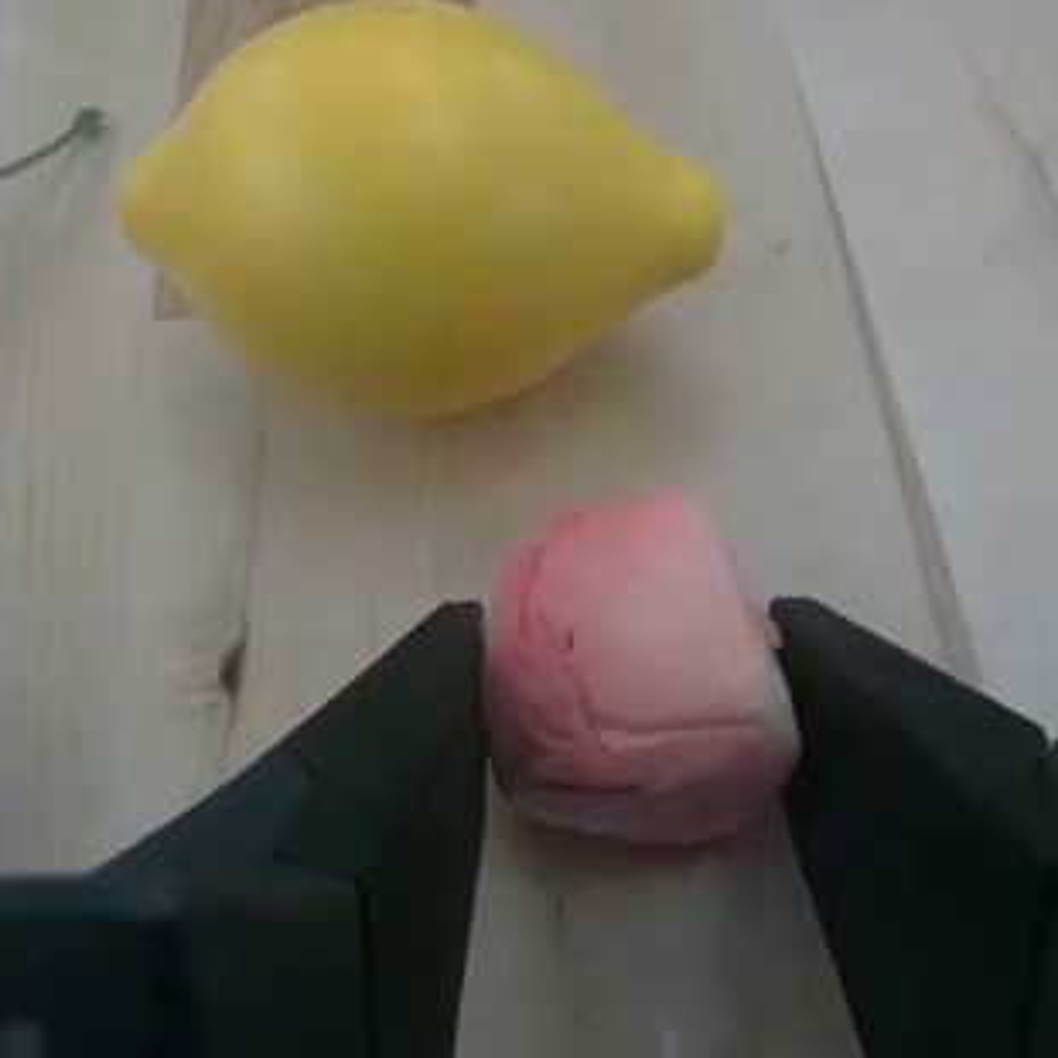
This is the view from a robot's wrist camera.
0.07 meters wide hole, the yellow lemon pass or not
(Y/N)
Y.
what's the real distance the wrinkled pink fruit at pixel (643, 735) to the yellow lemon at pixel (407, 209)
0.053 meters.
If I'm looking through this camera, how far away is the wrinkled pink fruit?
0.092 meters.
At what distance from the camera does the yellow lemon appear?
0.105 meters.
